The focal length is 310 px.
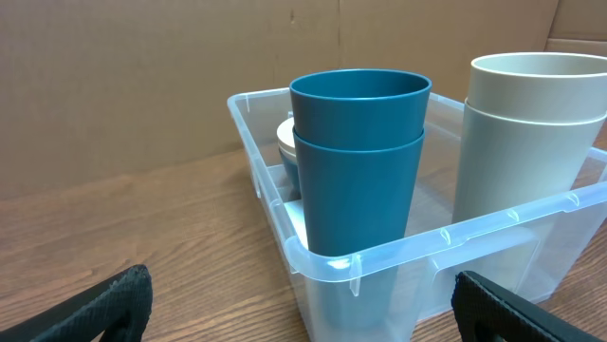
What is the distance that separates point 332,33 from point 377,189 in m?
0.502

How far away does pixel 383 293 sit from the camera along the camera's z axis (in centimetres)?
19.3

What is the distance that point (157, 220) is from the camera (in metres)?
0.427

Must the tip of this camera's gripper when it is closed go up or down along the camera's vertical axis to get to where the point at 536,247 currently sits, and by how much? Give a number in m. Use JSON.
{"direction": "down", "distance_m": 0.022}

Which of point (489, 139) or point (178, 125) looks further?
point (178, 125)

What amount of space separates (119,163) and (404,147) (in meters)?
0.541

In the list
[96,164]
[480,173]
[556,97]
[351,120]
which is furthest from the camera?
[96,164]

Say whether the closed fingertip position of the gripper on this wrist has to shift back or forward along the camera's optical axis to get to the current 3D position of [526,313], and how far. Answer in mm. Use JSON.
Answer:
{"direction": "back", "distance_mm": 28}

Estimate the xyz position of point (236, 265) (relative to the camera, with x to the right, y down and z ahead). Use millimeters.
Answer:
(-76, 104, 345)

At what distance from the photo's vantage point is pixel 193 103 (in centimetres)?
55.4

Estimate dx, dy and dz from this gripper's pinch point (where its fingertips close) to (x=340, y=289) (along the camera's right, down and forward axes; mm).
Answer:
(21, 33, 80)

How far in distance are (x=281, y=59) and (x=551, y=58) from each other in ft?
1.417

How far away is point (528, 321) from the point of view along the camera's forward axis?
0.065 meters

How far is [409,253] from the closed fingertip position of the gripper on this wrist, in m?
0.093

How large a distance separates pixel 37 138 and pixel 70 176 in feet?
0.252

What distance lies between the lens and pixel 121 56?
48.0cm

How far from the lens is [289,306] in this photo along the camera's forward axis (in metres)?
0.293

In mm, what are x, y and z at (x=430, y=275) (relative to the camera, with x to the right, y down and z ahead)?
(82, 68, 200)

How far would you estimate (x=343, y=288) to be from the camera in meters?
0.175

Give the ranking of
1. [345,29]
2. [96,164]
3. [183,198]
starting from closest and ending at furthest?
[183,198] < [96,164] < [345,29]

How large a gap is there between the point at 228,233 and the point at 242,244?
32 millimetres

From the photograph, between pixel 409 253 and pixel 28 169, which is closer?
pixel 409 253

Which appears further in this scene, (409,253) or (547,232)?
(547,232)

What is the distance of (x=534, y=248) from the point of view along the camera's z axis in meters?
0.227

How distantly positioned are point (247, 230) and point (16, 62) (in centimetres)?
40.9

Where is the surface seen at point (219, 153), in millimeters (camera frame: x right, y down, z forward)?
(-170, -38, 615)

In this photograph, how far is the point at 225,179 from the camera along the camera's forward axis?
521 mm
